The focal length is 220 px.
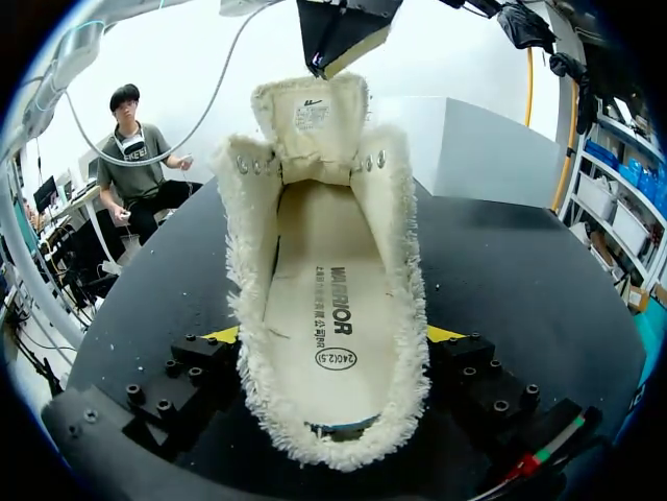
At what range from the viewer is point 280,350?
91 mm

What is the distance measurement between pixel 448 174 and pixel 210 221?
1.028 ft

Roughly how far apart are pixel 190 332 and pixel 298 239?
0.326ft

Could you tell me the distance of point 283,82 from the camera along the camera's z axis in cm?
11.8

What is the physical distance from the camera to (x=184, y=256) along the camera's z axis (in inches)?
6.96

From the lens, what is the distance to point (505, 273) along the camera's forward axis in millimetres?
156

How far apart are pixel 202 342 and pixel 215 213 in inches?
8.54

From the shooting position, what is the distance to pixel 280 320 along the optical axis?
10.3cm

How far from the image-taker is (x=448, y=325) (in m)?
0.123

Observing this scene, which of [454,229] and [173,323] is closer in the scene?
[173,323]

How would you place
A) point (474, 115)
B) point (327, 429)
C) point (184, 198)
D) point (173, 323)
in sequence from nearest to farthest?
point (327, 429) → point (173, 323) → point (474, 115) → point (184, 198)

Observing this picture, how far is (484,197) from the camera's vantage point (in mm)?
282

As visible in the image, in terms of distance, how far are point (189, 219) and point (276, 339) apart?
0.229 m

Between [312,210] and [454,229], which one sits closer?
[312,210]

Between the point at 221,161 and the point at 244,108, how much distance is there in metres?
1.523

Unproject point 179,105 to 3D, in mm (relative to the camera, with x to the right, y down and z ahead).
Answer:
(-1162, -1061, 1063)

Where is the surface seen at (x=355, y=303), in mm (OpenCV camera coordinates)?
(11, 29, 113)

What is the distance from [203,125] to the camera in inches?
47.52

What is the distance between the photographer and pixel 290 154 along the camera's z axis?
0.508 feet

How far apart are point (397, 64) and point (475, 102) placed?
633 millimetres

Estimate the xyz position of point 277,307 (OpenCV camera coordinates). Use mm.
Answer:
(-30, 31, 110)

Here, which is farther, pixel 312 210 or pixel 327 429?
pixel 312 210

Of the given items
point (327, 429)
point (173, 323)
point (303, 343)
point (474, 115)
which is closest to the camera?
point (327, 429)
